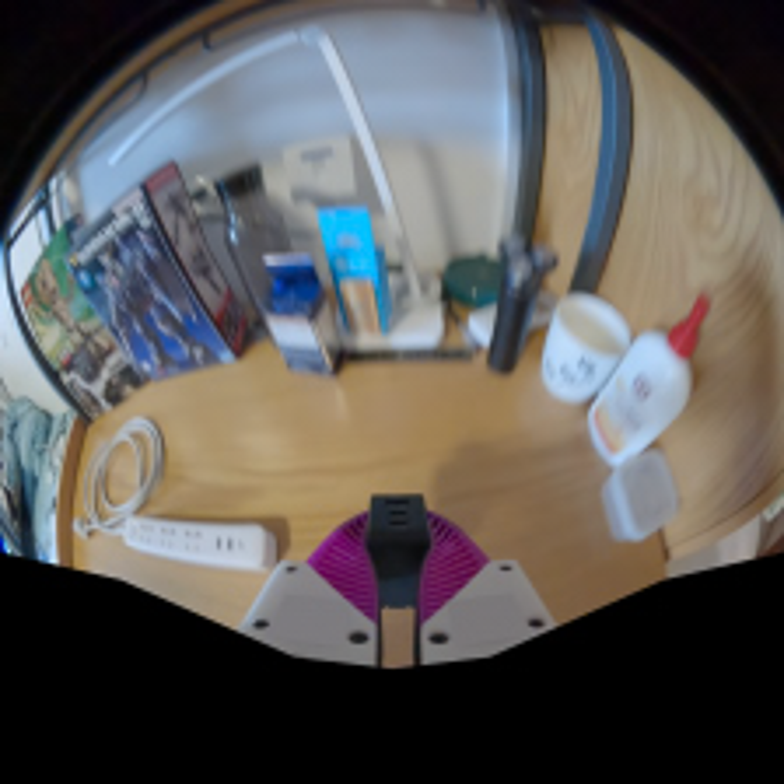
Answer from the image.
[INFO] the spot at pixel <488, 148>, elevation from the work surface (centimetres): 21.5
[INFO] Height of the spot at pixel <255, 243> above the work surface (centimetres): 16.6
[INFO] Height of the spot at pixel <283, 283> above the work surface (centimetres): 12.1
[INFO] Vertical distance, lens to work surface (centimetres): 28.8
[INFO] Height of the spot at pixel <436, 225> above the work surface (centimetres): 7.4
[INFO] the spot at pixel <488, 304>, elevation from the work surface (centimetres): 1.8
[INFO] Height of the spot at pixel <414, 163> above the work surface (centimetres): 18.7
